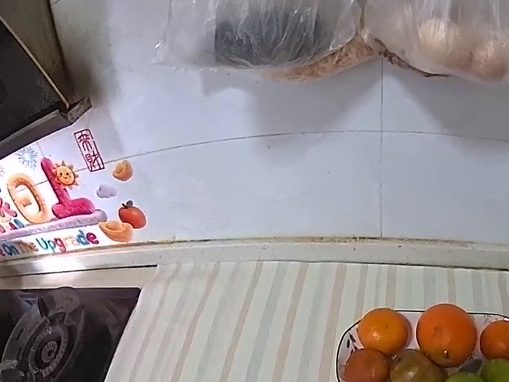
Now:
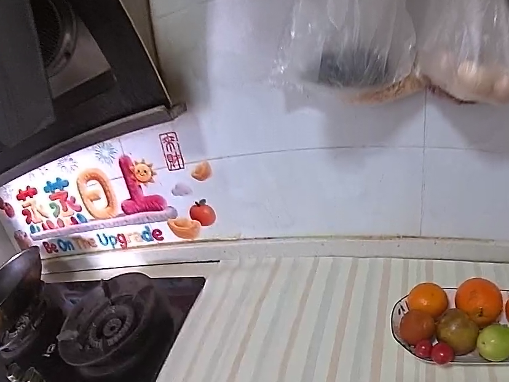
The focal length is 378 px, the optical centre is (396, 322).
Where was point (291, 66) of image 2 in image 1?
[173, 47]
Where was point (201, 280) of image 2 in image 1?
[136, 292]
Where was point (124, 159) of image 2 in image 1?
[45, 161]
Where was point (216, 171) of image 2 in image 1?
[137, 169]
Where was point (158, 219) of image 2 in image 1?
[89, 223]
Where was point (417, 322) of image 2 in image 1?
[365, 367]
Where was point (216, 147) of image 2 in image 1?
[133, 142]
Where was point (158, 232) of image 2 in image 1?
[92, 236]
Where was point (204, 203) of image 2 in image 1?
[131, 205]
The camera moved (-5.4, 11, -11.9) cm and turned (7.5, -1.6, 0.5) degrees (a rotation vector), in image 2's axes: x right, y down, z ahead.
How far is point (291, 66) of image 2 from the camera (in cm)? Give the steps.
In image 1: (173, 47)
Lens distortion: too large to triangulate
Estimated depth ~ 36.3 cm
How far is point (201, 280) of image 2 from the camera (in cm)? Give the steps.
In image 1: (136, 292)
Lens distortion: too large to triangulate
Estimated depth ~ 70.0 cm
